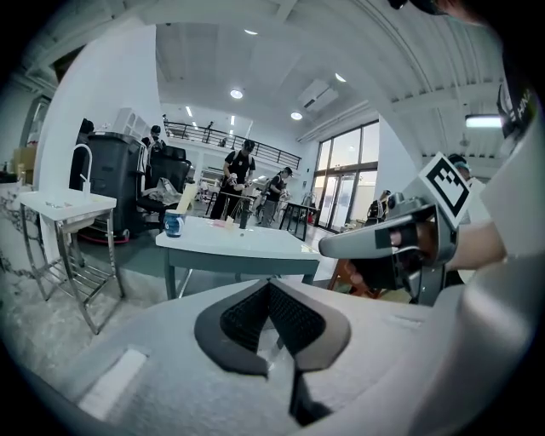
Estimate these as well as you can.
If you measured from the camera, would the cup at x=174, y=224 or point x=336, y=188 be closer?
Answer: cup at x=174, y=224
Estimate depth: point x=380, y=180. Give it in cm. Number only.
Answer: 292.9
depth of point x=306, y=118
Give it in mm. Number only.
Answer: 5340
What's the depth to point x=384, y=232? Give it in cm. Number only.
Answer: 10.1
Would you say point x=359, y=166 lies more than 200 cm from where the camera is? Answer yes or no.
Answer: yes
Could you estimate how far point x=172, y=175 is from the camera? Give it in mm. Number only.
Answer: 1353
